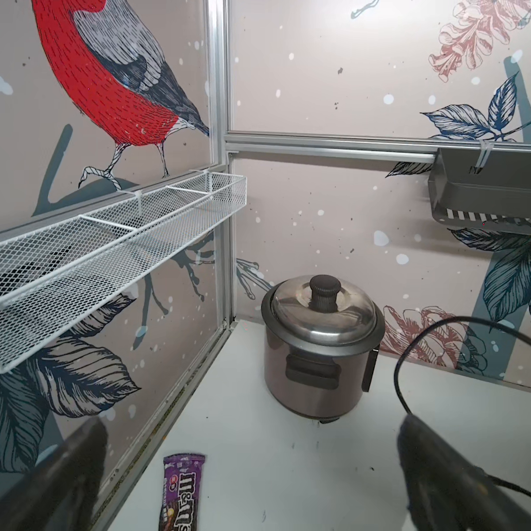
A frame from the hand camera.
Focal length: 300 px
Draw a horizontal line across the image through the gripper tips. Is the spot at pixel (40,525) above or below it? Below
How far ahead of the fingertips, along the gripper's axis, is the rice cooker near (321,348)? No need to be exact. 27 cm
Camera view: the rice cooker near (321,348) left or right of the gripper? Right
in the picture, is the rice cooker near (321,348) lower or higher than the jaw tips Higher
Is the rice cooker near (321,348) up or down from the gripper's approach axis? Down
